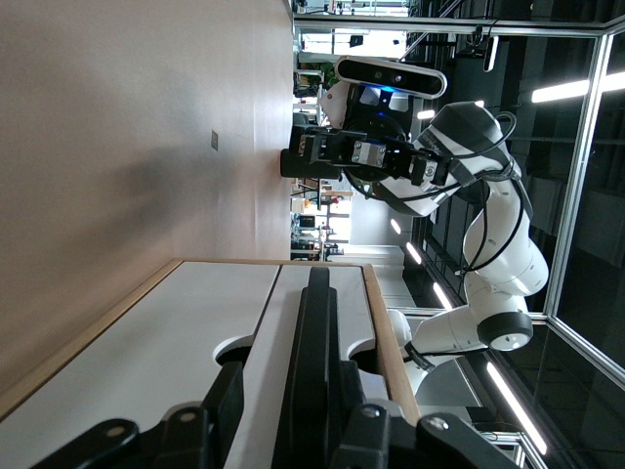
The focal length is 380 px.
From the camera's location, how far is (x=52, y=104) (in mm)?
215

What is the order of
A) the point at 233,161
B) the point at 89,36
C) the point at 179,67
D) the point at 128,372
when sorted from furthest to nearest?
the point at 233,161 → the point at 179,67 → the point at 89,36 → the point at 128,372

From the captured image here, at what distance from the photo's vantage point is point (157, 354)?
0.747 feet

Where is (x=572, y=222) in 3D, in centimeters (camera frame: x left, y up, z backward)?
(-106.8, 6.8, -155.8)

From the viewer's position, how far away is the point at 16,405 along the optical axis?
18.5 centimetres

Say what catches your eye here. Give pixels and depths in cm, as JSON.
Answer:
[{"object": "bar", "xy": [293, 401], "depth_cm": 15.6}]

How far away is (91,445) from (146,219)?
10.31 inches

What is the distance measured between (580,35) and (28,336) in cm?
183.7

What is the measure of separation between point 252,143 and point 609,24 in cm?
143.1

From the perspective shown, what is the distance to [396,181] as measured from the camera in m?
0.465

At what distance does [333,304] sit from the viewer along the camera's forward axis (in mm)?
288

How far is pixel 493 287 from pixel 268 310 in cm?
54.3

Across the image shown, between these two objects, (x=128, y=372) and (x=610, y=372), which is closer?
(x=128, y=372)

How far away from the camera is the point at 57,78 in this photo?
0.219 m

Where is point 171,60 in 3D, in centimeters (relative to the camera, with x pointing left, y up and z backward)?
(14.3, 17.7, -37.3)

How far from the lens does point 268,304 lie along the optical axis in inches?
11.65

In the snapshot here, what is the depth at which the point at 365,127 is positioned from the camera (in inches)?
17.65

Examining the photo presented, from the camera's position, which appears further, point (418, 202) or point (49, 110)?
point (418, 202)
